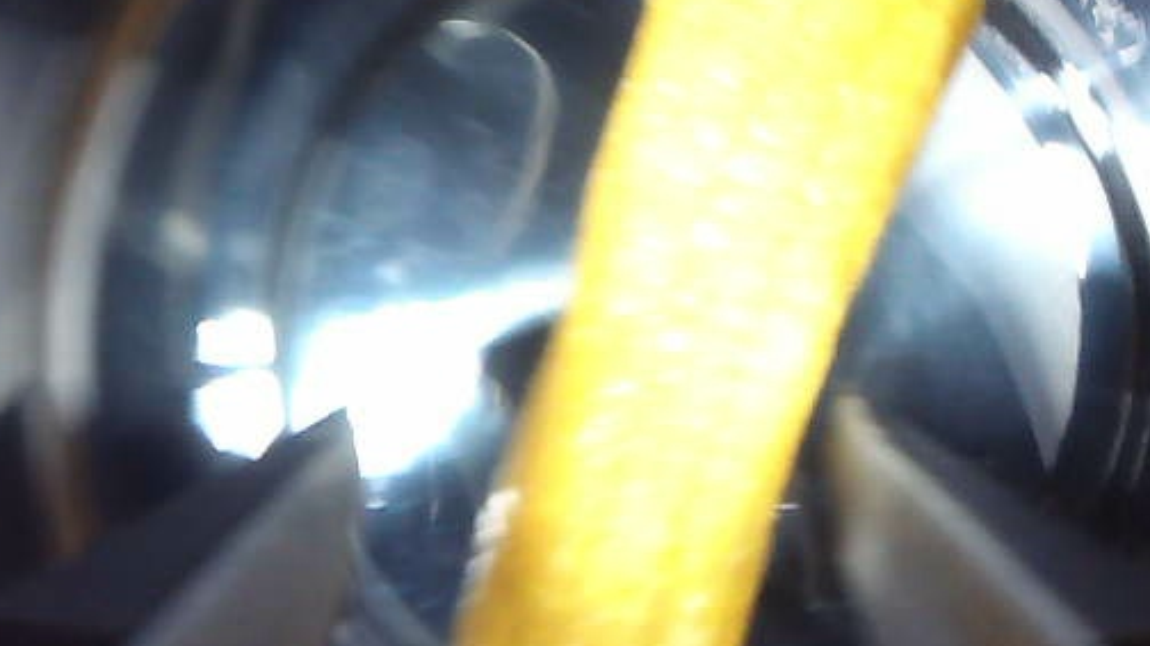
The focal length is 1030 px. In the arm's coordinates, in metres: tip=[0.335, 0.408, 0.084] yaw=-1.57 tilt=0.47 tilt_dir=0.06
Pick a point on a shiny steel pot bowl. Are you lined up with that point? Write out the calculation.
Shiny steel pot bowl: at (227, 188)
Where the gripper would land: (601, 419)
Gap right in the picture ≈ -0.055 m
Gap up in the picture ≈ 0.030 m
Picture right, in the arm's axes = (cos(yaw), sin(yaw)) = (cos(-1.57), sin(-1.57)) = (0.001, -1.000)
Picture up, in the arm's axes = (-sin(yaw), cos(yaw)) = (1.000, 0.001)
Move = gap right × picture right + gap up × picture up = -0.055 × (0.001, -1.000) + 0.030 × (1.000, 0.001) = (0.030, 0.055) m
Goal = tip + move = (0.335, 0.408) + (0.030, 0.055) = (0.365, 0.463) m
Distance to move = √(0.030² + 0.055²) = 0.063 m
Lined up (within 0.02 m)? 0.063 ≥ 0.02, so no
